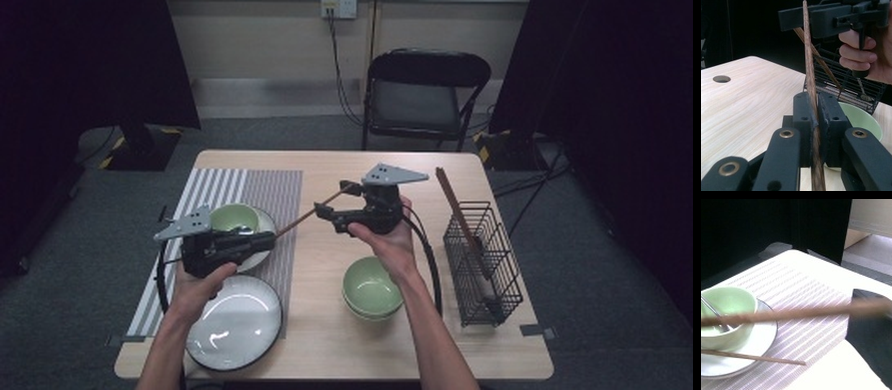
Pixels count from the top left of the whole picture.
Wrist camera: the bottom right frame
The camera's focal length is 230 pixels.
Tell me the distance between the camera and the green bowl at pixel (x=739, y=301).

38.3 centimeters

Taking the spot at pixel (x=852, y=370) as the reference, how far behind it is the spot at pixel (x=875, y=215) in depth?

129.7 centimeters

How do the spot at pixel (x=742, y=333) and the spot at pixel (x=772, y=262) compare, which is closer to the camera?

The spot at pixel (x=742, y=333)

Check if the spot at pixel (x=865, y=215) is closer to camera than the spot at pixel (x=814, y=345). Reply YES or NO.

NO

